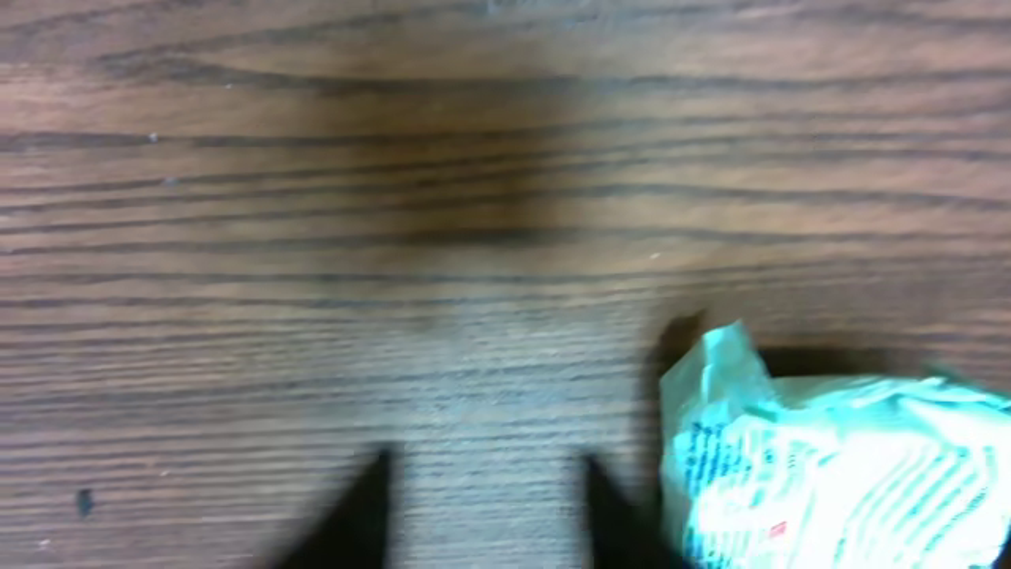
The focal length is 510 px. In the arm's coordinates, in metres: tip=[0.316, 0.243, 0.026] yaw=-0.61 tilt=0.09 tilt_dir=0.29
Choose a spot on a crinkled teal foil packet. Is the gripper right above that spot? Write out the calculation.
Crinkled teal foil packet: pixel (830, 471)
Where the gripper would land: (493, 380)
Offset right in the picture ≈ 0.060 m
Offset up in the picture ≈ 0.002 m
Picture right, in the arm's axes = (cos(yaw), sin(yaw)) = (cos(-0.61), sin(-0.61)) = (0.820, -0.573)
Picture up, in the arm's axes = (-sin(yaw), cos(yaw)) = (0.573, 0.820)
Move = offset right · picture right + offset up · picture up = 0.060 · (0.820, -0.573) + 0.002 · (0.573, 0.820) = (0.050, -0.033) m
Goal = tip + move = (0.316, 0.243) + (0.050, -0.033) = (0.366, 0.210) m
Distance to move = √(0.050² + (-0.033)²) = 0.060 m
Lined up (within 0.02 m)? 0.060 ≥ 0.02, so no
